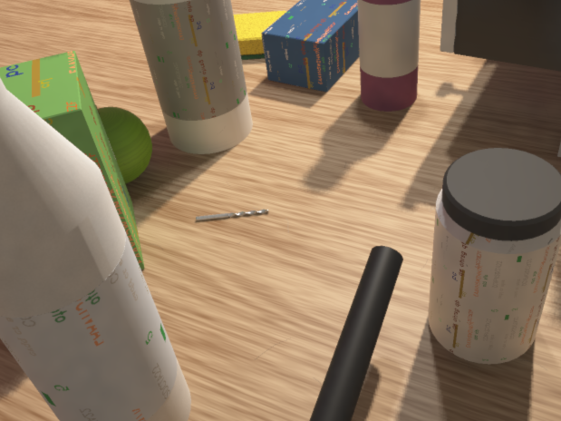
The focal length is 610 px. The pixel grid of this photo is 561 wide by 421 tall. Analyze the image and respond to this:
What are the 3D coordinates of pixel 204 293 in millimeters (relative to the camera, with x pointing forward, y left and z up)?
(473, 59, -64)

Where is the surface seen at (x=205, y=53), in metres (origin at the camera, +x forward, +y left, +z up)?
(0.540, 0.066, 0.139)

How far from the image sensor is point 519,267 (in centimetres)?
32.7

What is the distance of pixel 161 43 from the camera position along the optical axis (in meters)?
0.533

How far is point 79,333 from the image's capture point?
0.952 feet

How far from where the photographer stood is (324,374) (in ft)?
1.333

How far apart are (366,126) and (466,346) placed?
28.7 centimetres

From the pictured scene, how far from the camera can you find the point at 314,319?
1.447 ft

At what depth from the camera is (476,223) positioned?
320mm

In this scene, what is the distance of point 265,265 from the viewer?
19.17 inches

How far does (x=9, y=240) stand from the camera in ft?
0.818

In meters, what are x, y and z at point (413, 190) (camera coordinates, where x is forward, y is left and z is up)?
(0.532, -0.118, 0.018)

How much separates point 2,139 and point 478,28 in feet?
1.296

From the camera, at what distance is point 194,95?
564 mm
